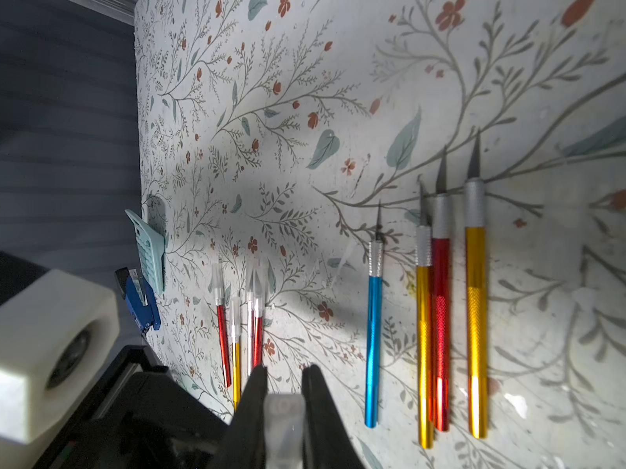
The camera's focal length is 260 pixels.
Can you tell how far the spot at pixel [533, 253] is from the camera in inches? 4.7
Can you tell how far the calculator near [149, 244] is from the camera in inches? 18.0
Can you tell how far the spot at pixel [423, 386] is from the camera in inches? 5.9
